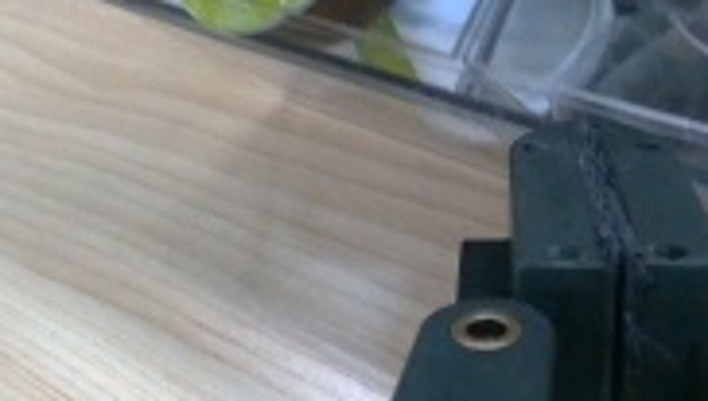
depth of the point at (678, 387)
In inches, please.
Answer: about 3.0 inches
hey which is further back, the point at (282, 107) or the point at (33, 56)
Answer: the point at (33, 56)
How far away from the viewer does the point at (589, 130) sit, in inches?
Answer: about 4.7 inches
depth of the point at (40, 1)
In inches, please.
Answer: about 15.6 inches
What is the distance between the camera and the point at (562, 200), in inches?
Answer: about 3.5 inches
Distance from the point at (562, 200) to the point at (282, 107), in inches?
Answer: about 8.3 inches
What's the distance between the point at (678, 387) and the point at (589, 130), in inches?
Answer: about 2.0 inches
